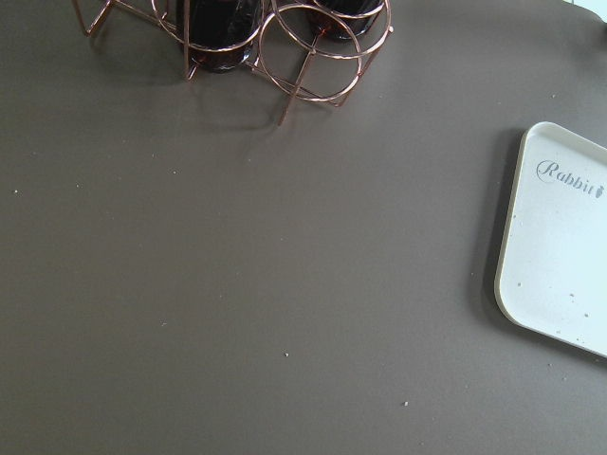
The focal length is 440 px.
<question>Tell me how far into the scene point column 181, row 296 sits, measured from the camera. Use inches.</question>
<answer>13.7 inches</answer>
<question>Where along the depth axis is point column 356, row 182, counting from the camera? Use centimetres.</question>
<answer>40.7 centimetres</answer>
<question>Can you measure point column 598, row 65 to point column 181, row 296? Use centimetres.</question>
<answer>53.9 centimetres</answer>
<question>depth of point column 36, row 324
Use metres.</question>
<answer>0.319 metres</answer>
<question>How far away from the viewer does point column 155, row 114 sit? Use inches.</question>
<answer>14.7 inches</answer>
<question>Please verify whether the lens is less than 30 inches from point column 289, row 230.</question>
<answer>yes</answer>
